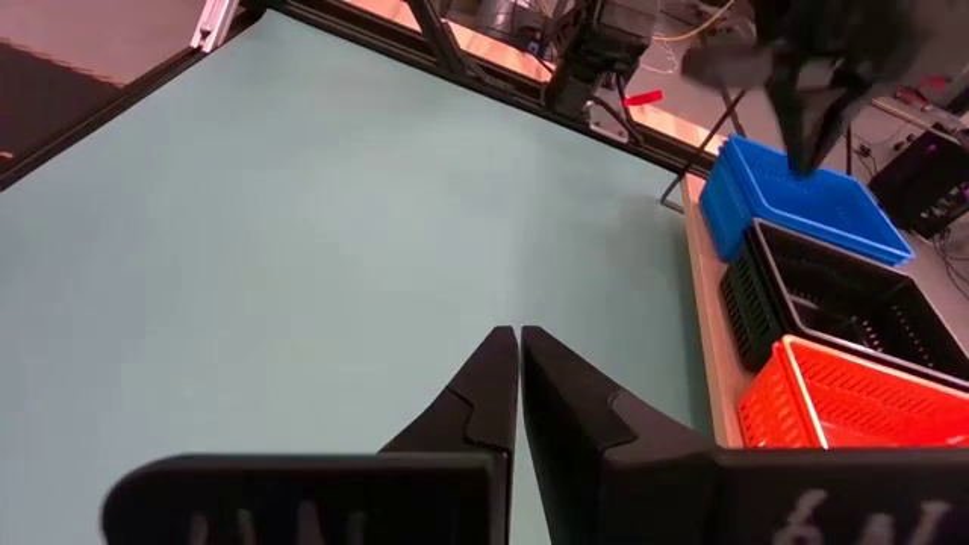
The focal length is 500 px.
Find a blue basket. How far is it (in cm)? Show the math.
Position in the image: (822, 205)
Endpoints: (701, 198), (874, 201)
Size in the image = √((874 − 701)² + (201 − 198)²) = 173 px
Actual size ≈ 15.7 cm
Distance from the camera = focal length × actual size / size in the image = 500 × 15.7 / 173 = 45.4 cm
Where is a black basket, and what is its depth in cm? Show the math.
Position in the image: (806, 289)
Endpoints: (721, 292), (935, 312)
Size in the image = √((935 − 721)² + (312 − 292)²) = 215 px
Actual size ≈ 16.1 cm
Distance from the camera = focal length × actual size / size in the image = 500 × 16.1 / 215 = 37.4 cm
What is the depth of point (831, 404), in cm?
32.0
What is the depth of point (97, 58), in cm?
164.0
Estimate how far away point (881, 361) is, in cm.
31.2
